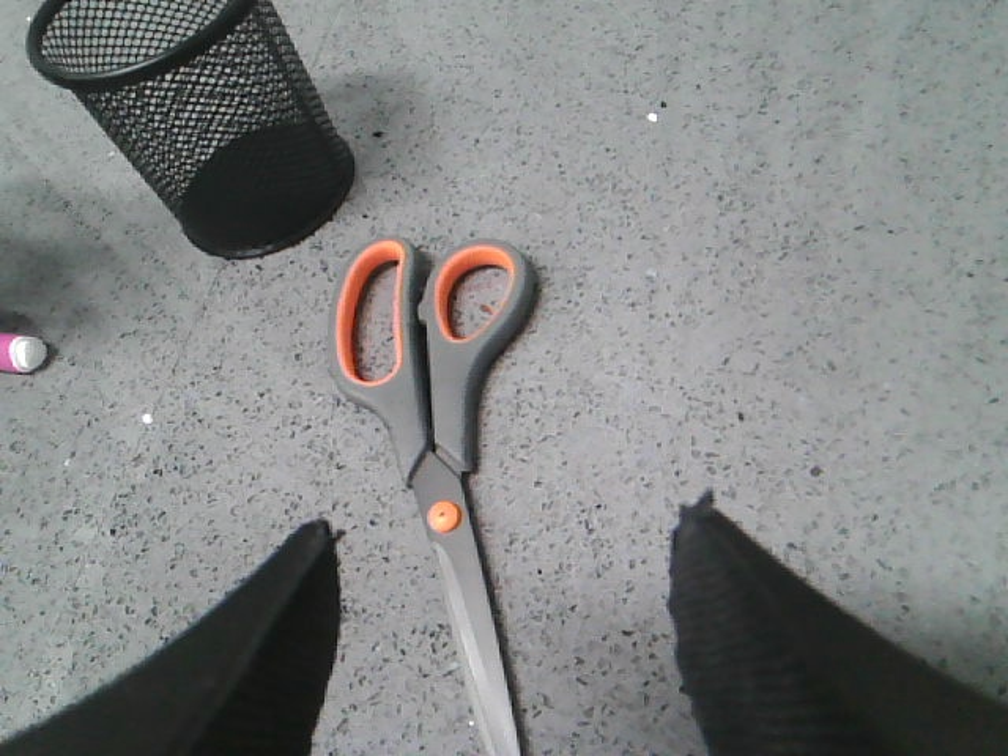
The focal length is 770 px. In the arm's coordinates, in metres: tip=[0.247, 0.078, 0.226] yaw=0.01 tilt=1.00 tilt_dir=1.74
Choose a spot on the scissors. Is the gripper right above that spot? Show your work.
Scissors: pixel (426, 400)
Going straight down, the gripper lands at: (622, 715)
Offset right in the image ≈ -0.054 m
Offset up in the image ≈ 0.101 m
Image right, in the arm's axes = (cos(yaw), sin(yaw)) = (cos(0.01), sin(0.01)) = (1.000, 0.010)
Image up, in the arm's axes = (-sin(yaw), cos(yaw)) = (-0.010, 1.000)
Move = offset right · image right + offset up · image up = -0.054 · (1.000, 0.010) + 0.101 · (-0.010, 1.000) = (-0.055, 0.100) m
Target = tip + move = (0.247, 0.078) + (-0.055, 0.100) = (0.192, 0.178) m
Distance to move = √((-0.055)² + 0.100²) = 0.114 m
Lined up (within 0.02 m)? 0.114 ≥ 0.02, so no
